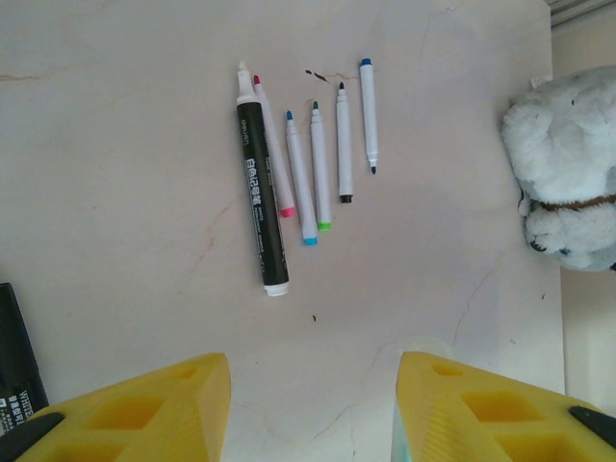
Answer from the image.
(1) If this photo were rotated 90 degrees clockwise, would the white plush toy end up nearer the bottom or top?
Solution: Bottom.
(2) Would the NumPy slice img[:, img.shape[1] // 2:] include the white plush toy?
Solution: Yes.
